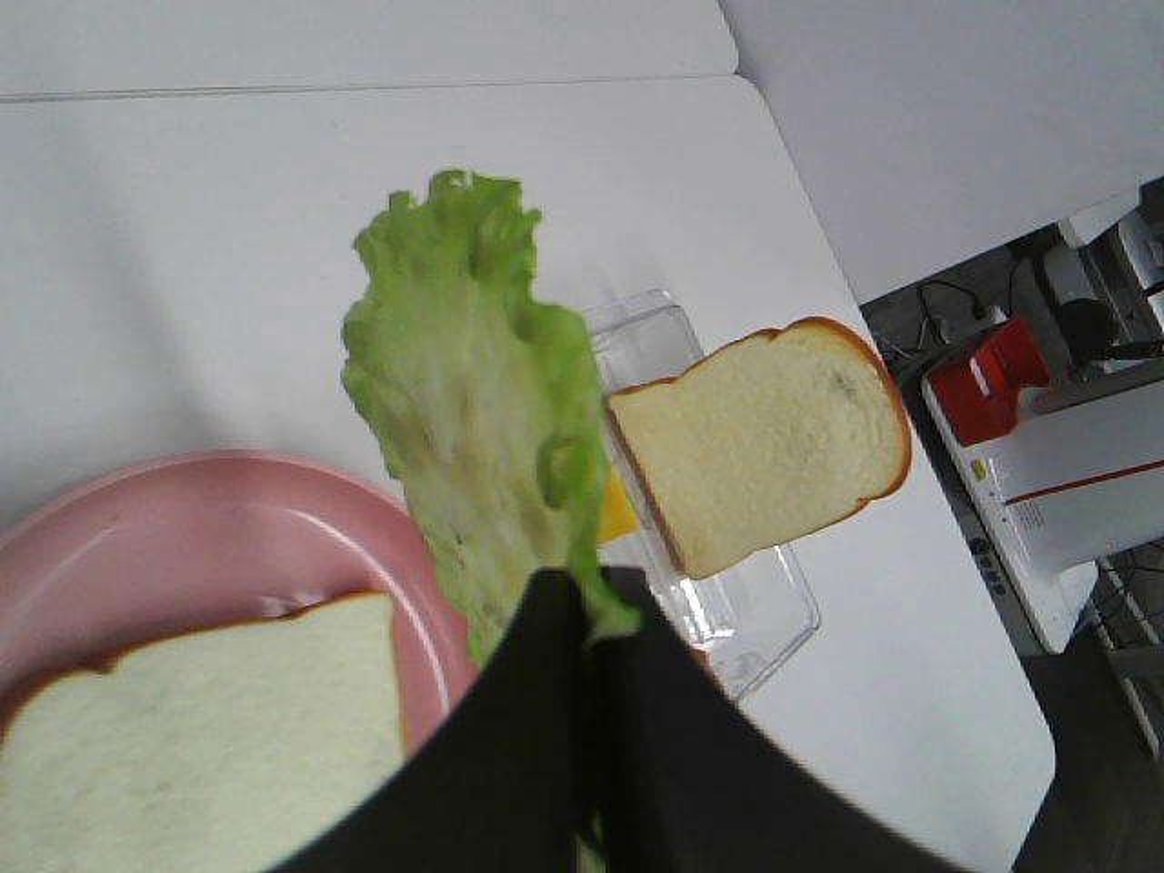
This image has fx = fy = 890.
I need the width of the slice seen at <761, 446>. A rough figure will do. Approximately 13 centimetres.
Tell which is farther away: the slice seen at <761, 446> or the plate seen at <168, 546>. The slice.
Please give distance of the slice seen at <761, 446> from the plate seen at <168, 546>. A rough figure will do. Approximately 27 centimetres.
